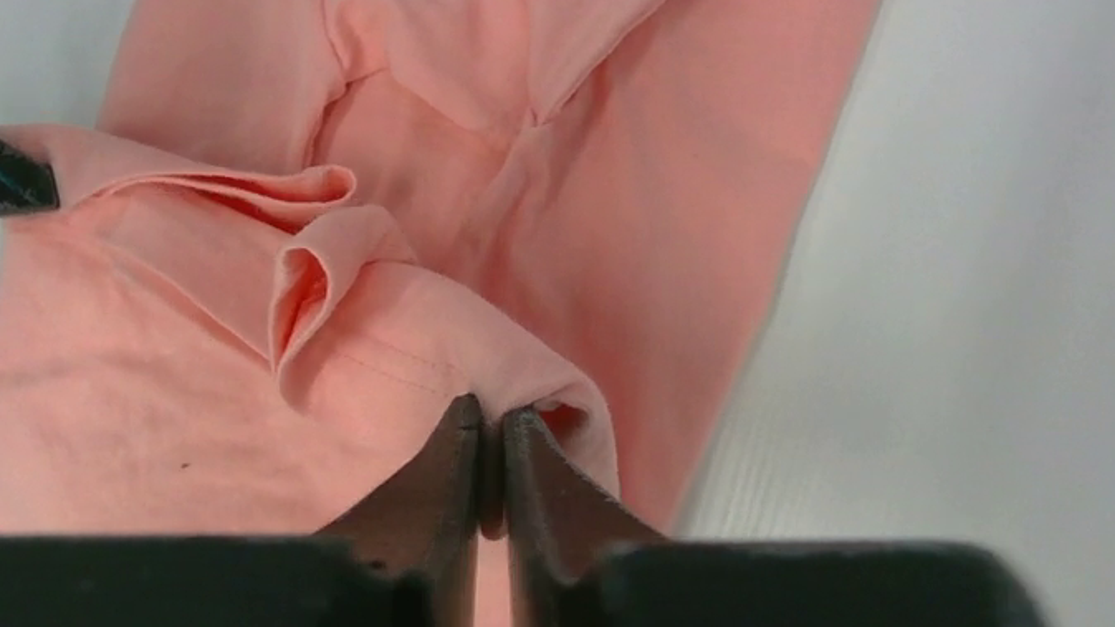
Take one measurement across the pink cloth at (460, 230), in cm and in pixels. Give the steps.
Actual size ~ 25.9 cm
Endpoints: (7, 230), (791, 230)
Size in pixels = 791 - 7 = 784 px
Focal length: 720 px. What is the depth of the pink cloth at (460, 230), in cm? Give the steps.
Distance = focal length * actual size / size in pixels = 720 * 25.9 / 784 = 23.8 cm
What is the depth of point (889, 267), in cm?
21.4
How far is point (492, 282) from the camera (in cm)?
22.2
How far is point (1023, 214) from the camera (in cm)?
20.7
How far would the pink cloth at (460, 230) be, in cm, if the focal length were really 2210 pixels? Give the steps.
Distance = focal length * actual size / size in pixels = 2210 * 25.9 / 784 = 73.0 cm
